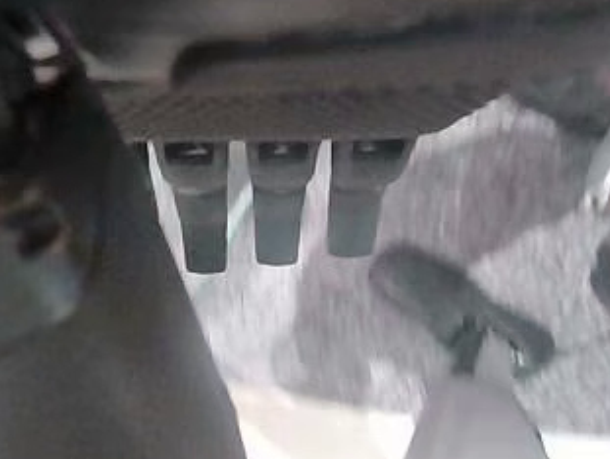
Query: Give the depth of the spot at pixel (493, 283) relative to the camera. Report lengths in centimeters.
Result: That's 66.8 centimeters.
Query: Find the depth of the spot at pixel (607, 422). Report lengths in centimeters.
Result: Maybe 67.1 centimeters.
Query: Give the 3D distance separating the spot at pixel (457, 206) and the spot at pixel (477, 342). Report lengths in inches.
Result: About 5.6 inches.
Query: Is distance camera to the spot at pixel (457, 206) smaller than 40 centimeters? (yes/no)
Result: No.
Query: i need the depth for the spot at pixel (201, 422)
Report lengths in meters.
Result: Roughly 0.074 meters from the viewpoint.
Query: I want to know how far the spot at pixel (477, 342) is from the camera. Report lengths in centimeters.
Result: About 63.6 centimeters from the camera.
